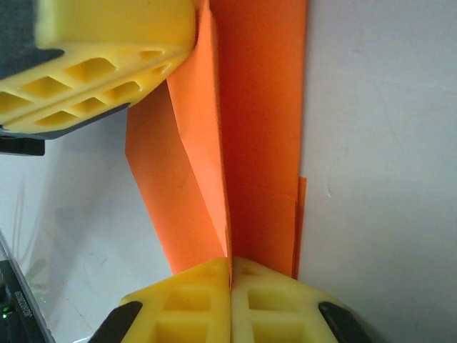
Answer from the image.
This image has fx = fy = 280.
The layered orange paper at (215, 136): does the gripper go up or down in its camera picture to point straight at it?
up
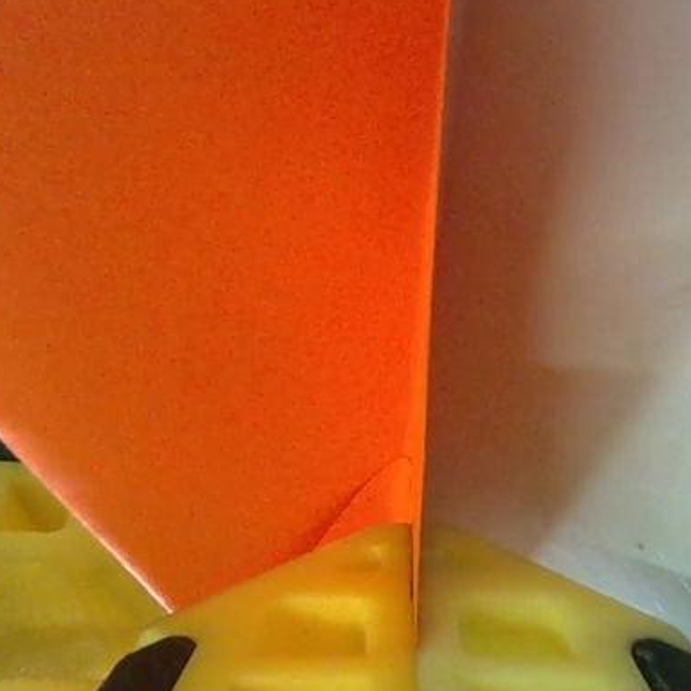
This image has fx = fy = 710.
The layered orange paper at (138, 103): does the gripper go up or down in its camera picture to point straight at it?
up
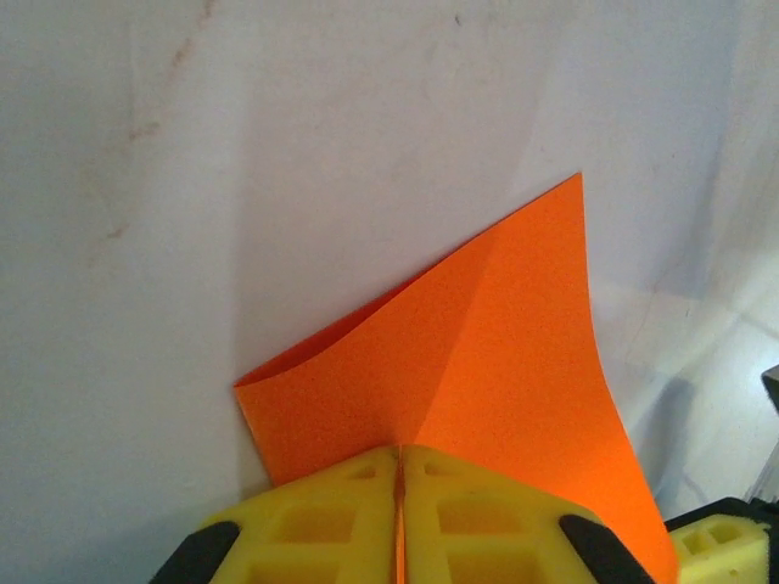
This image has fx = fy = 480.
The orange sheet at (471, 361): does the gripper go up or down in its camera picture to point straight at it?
up
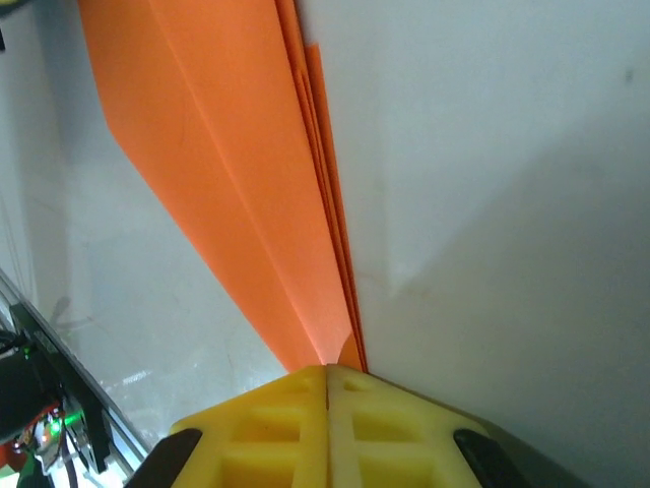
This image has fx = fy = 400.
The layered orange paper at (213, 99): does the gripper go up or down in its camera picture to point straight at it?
up
